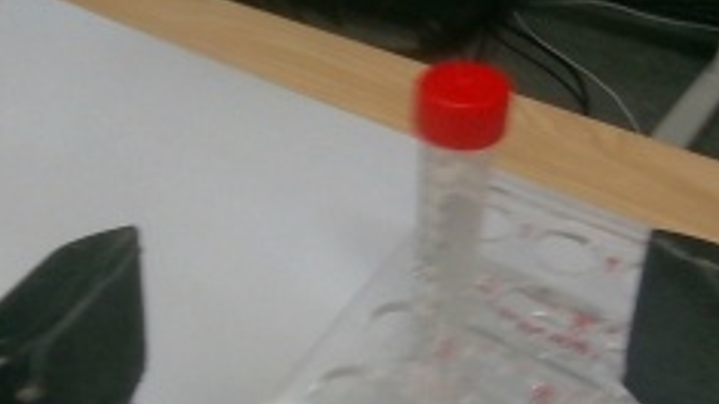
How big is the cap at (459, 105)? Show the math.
Actual size: about 1.8 cm
Opposite edges: (417, 105), (506, 105)
Size in pixels = 506 - 417 = 89 px
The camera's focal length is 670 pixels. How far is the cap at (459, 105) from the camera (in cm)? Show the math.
Depth = focal length * actual size / size in pixels = 670 * 1.8 / 89 = 13.6 cm
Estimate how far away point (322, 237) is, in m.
0.292
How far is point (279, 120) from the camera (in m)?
0.359
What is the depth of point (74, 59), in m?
0.419
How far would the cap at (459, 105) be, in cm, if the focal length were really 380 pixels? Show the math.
Depth = focal length * actual size / size in pixels = 380 * 1.8 / 89 = 7.7 cm
